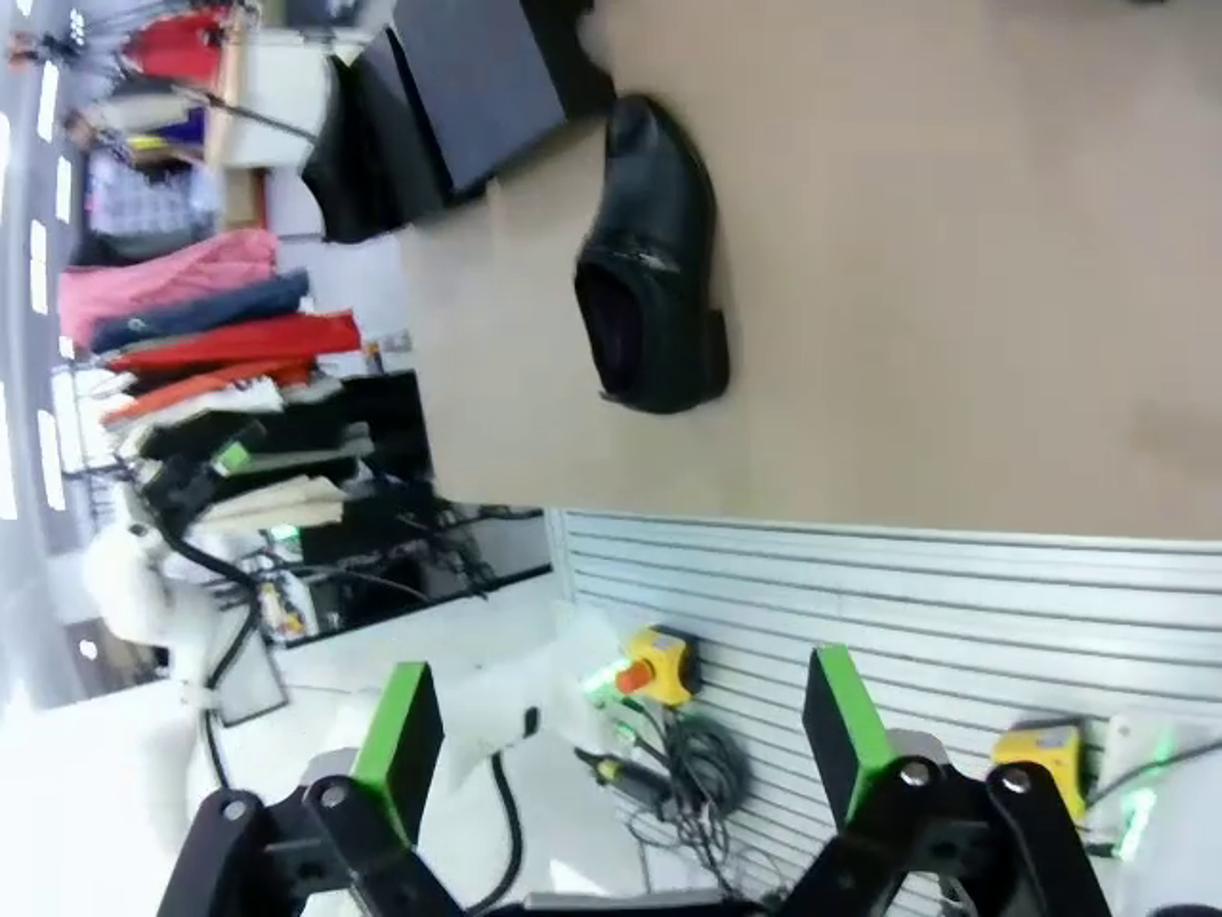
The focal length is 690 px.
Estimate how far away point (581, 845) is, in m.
1.089
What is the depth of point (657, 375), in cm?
50.0
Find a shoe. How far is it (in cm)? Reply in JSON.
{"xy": [655, 333], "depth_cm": 47.9}
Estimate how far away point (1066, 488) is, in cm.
34.6
